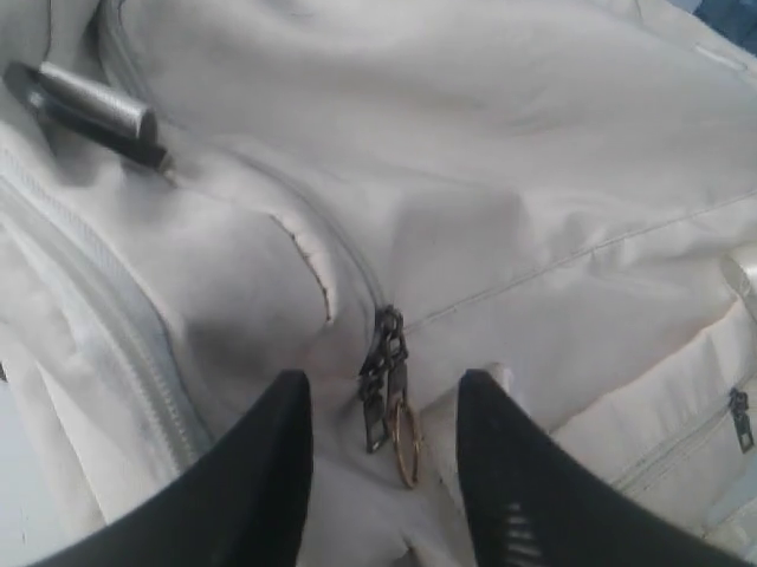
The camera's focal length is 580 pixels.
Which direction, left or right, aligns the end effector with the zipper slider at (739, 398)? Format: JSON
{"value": "right"}

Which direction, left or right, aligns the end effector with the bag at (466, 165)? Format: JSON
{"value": "right"}

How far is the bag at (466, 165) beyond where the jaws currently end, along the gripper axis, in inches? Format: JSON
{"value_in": 7.7}

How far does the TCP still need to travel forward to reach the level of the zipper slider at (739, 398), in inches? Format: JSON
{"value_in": 6.6}

